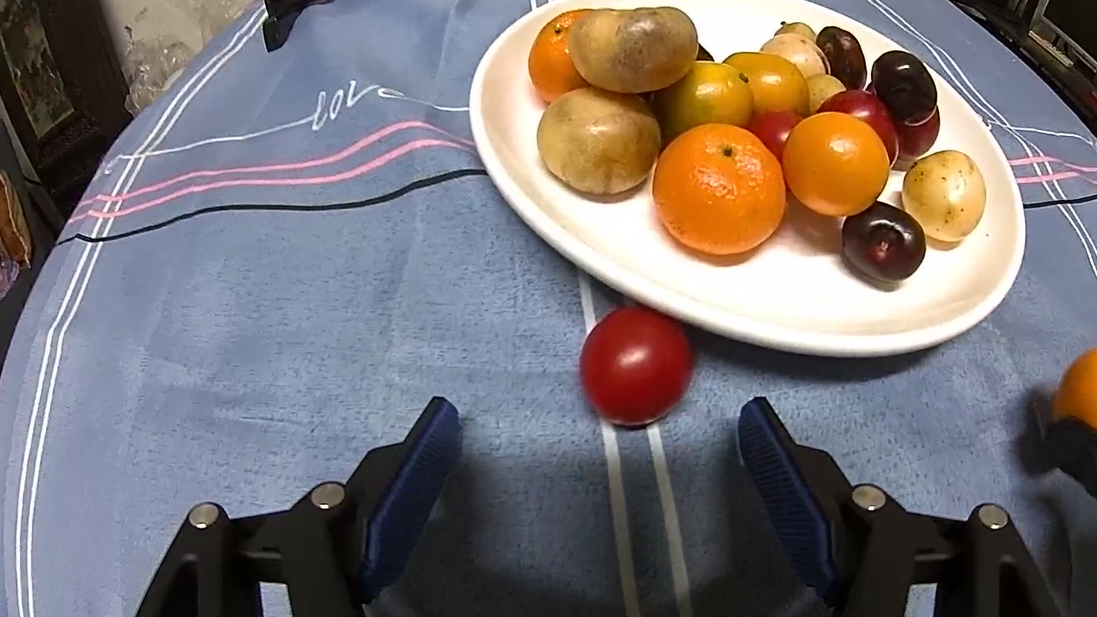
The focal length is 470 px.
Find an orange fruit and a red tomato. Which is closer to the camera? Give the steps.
Orange fruit: at (717, 185), depth ≈ 13.7 cm
Red tomato: at (637, 361), depth ≈ 11.5 cm
Compare the depths: 11.5 < 13.7
Closer to the camera: red tomato
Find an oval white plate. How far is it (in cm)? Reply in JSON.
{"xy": [794, 295], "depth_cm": 14.9}
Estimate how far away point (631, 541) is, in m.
0.11
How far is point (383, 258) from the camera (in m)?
0.16
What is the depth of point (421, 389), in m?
0.13
